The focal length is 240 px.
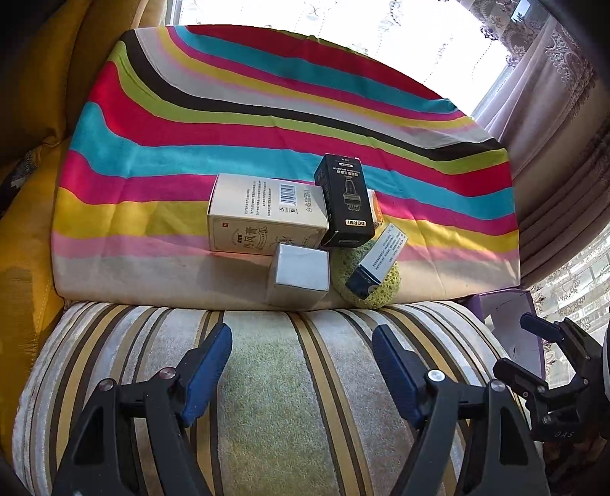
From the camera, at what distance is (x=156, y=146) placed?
9.69 inches

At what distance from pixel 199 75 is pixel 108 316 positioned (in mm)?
459

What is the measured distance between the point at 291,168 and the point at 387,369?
0.264 meters

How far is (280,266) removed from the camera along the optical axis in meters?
0.167

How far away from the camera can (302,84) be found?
1.486ft

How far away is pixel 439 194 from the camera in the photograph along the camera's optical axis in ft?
1.275

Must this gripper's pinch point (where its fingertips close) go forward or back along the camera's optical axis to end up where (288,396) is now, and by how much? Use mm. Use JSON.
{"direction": "back", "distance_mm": 22}

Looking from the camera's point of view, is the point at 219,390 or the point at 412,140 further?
the point at 412,140

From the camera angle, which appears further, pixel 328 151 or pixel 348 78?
pixel 348 78

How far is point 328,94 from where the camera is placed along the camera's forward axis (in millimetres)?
469

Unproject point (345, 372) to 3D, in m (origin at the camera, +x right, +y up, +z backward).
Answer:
(0.027, -0.064, -0.127)

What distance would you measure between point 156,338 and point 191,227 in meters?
0.120

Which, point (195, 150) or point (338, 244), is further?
point (195, 150)

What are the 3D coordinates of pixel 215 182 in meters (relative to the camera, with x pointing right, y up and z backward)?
(-0.071, 0.068, -0.179)

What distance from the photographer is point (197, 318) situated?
0.160 meters

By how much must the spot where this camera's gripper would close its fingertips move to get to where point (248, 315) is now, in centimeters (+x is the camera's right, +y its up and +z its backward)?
(-4.2, -0.7, -5.3)

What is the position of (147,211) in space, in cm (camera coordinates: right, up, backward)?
(-15.9, 5.5, -20.2)

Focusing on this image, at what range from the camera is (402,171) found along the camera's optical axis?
0.377 metres

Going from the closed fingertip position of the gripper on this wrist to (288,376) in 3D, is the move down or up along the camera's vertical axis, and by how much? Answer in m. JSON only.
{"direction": "down", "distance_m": 0.028}

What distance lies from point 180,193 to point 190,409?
0.225 metres

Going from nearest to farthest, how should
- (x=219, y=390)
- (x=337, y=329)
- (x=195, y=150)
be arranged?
(x=219, y=390)
(x=337, y=329)
(x=195, y=150)

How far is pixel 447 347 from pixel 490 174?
530 mm

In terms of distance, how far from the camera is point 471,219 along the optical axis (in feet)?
1.291

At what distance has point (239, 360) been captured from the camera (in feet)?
0.412

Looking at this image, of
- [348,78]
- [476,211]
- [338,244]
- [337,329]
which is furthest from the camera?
[348,78]

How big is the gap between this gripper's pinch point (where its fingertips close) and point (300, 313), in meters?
0.065

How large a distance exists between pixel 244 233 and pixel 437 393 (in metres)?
0.167
